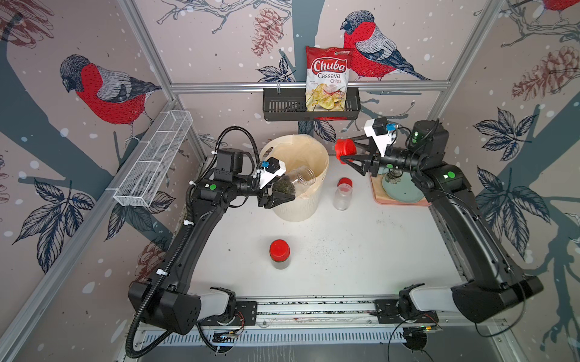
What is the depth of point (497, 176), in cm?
76.0
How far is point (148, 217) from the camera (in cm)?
83.8
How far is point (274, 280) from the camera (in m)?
0.843
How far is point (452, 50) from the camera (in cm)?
86.8
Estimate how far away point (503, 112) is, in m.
0.727
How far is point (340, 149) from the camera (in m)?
0.591
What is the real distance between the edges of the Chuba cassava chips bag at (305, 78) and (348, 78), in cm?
17.1
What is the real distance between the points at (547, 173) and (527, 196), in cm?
8.5
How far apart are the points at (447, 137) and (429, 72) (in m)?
0.638
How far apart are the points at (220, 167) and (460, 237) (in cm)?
55.2
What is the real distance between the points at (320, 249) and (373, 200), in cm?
35.6
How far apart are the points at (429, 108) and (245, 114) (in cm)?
90.3
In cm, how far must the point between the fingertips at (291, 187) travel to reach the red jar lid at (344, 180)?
52.9
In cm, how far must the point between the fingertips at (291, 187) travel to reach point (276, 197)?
8.4
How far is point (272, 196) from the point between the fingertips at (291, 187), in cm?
9.2
